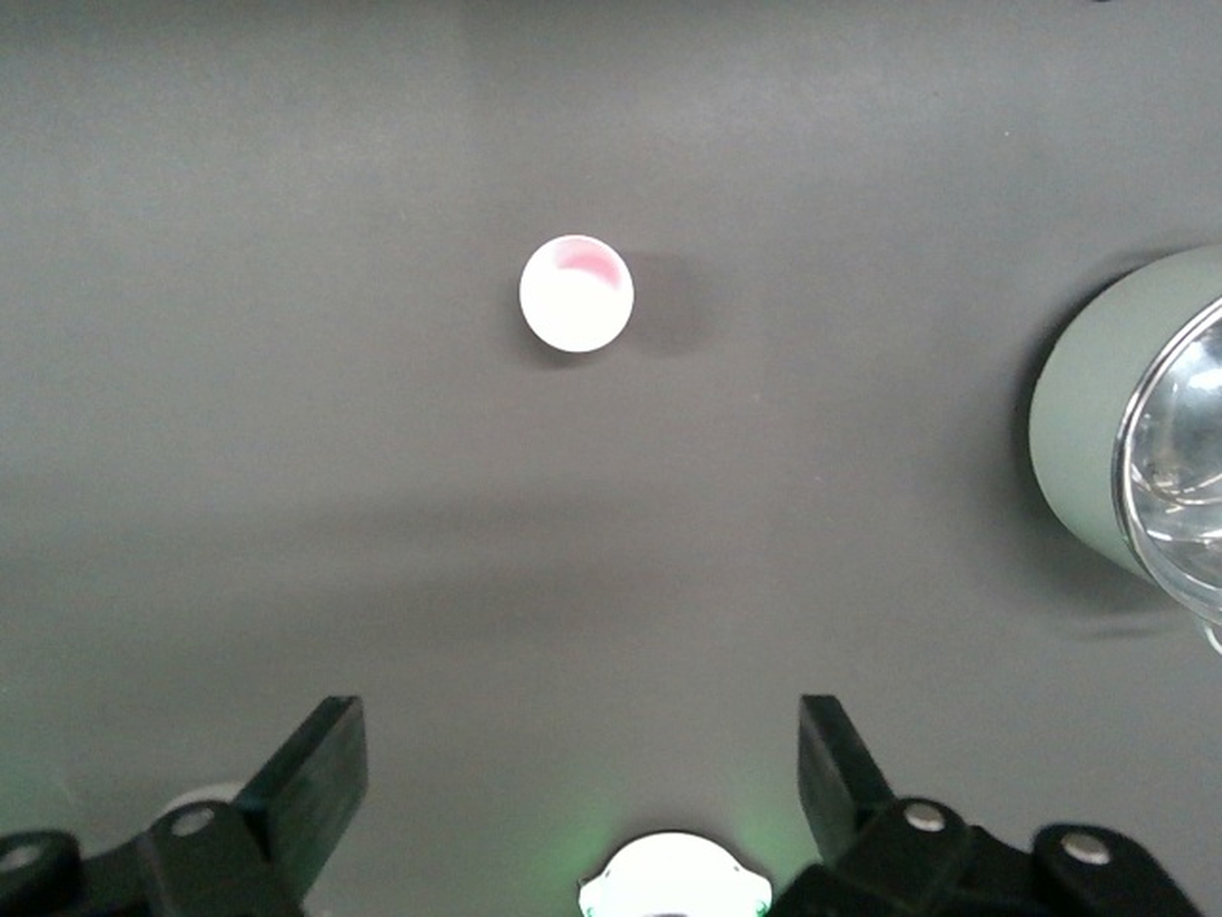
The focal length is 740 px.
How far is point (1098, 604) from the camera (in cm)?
62.5
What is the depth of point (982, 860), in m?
0.10
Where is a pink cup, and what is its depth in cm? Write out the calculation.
Location: (577, 295)
Endpoints: (577, 235), (577, 352)
Apparent size = 352 − 235 = 117 px
Real size ≈ 8.1 cm
Distance from the camera = focal length × real size ÷ apparent size = 740 × 8.1 ÷ 117 = 51.2 cm
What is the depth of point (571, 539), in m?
0.63
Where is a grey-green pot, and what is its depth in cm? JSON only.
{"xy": [1098, 447], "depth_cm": 48.3}
